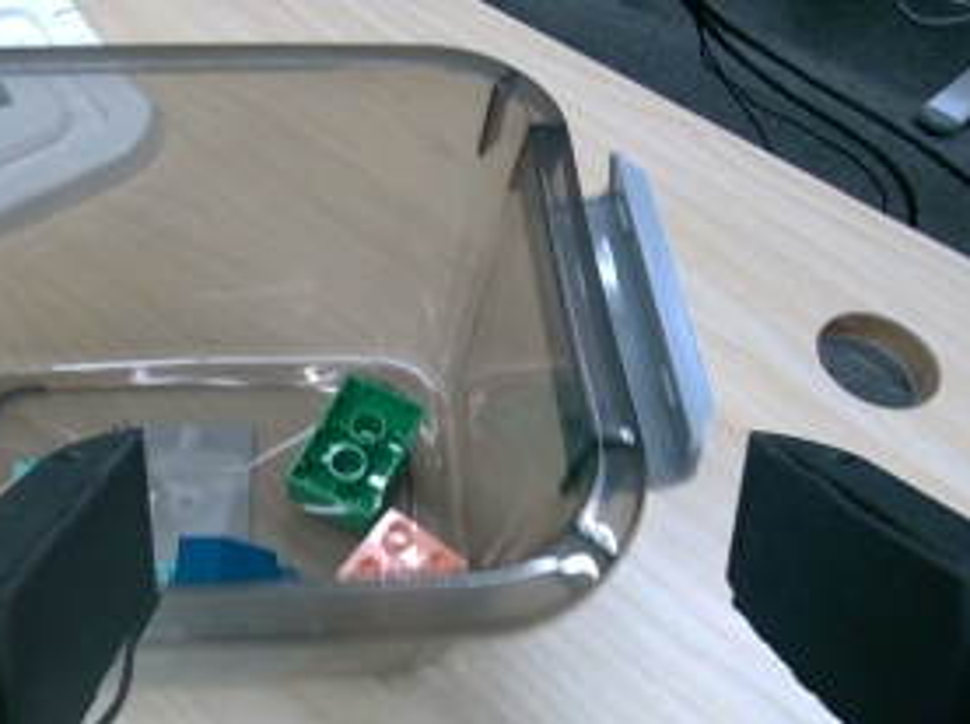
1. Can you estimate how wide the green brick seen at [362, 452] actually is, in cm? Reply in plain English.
The green brick seen at [362, 452] is approximately 3.4 centimetres in width.
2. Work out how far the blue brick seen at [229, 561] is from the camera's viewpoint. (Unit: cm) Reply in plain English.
The depth of the blue brick seen at [229, 561] is 23.7 centimetres.
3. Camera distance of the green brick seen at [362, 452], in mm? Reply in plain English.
Looking through the camera, the green brick seen at [362, 452] is about 270 millimetres away.
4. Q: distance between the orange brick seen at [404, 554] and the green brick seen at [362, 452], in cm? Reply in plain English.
The actual distance between the orange brick seen at [404, 554] and the green brick seen at [362, 452] is close to 4.2 centimetres.
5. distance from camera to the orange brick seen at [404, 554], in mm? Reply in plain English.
The orange brick seen at [404, 554] is at a depth of 246 millimetres.
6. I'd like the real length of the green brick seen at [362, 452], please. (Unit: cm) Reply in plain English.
The real-world length of the green brick seen at [362, 452] comes to approximately 5.3 centimetres.
